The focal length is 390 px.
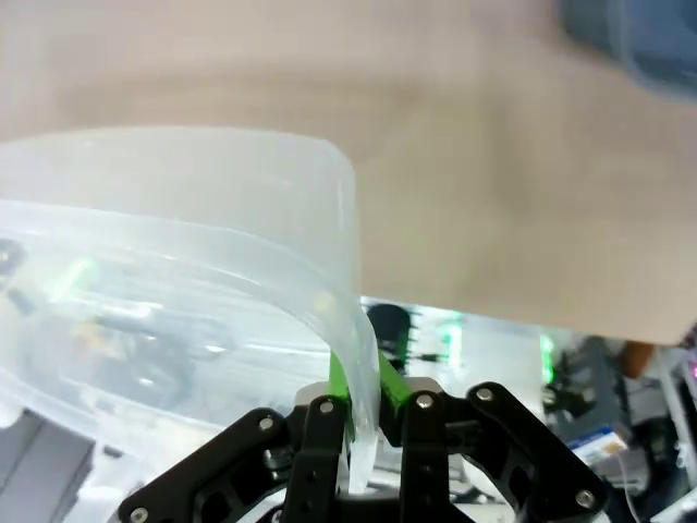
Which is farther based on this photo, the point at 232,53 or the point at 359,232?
the point at 359,232

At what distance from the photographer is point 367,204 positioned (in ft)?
1.12

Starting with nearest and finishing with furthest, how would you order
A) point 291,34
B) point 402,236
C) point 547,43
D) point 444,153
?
point 547,43 < point 291,34 < point 444,153 < point 402,236

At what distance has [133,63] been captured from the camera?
290mm

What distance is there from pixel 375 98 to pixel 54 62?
344 millimetres

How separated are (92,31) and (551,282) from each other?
1.674 ft

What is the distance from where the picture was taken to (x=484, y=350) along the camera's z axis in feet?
1.69

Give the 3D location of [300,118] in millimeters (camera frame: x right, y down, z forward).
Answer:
(-40, -123, 304)

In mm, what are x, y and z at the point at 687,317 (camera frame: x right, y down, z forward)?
(393, 56, 335)

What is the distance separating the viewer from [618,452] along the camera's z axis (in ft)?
3.98

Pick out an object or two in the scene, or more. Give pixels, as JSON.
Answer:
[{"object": "clear wall", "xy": [219, 219]}]

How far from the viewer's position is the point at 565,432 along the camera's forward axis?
1.34 meters

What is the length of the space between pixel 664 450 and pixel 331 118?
266.0 cm

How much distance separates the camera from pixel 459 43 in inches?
9.66

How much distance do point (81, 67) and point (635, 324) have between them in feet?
2.12

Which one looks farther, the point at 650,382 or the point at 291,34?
the point at 650,382

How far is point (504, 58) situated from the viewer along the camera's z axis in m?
0.24

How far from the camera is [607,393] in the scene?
129.6cm
